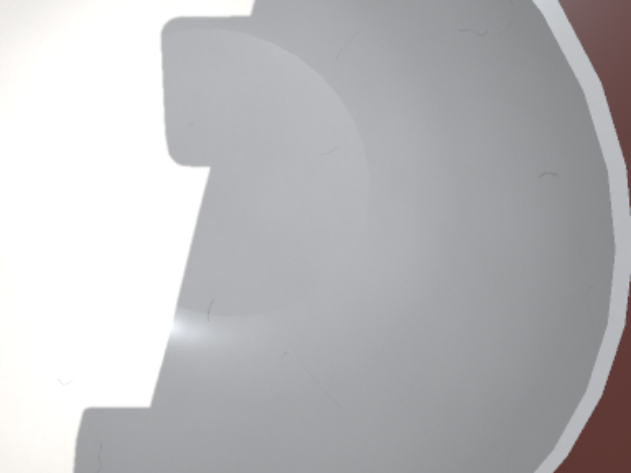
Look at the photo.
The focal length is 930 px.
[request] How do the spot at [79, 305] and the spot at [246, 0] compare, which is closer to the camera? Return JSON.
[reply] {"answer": "spot at [246, 0]"}
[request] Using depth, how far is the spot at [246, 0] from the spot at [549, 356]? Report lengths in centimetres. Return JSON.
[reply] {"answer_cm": 10.0}
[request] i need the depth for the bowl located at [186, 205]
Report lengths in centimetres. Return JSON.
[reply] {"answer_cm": 23.1}
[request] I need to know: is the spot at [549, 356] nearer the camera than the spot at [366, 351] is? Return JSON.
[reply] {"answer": true}
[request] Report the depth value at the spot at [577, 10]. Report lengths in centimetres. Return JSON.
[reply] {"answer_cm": 20.4}
